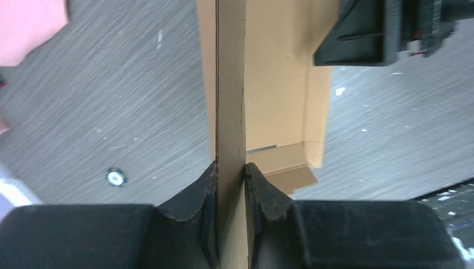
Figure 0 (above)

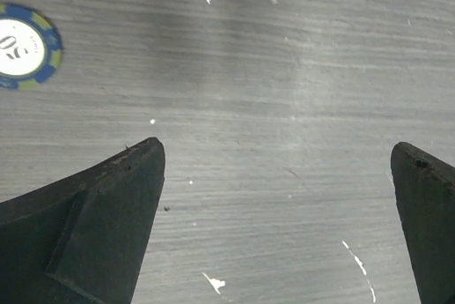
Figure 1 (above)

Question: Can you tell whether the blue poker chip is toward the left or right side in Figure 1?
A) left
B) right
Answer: A) left

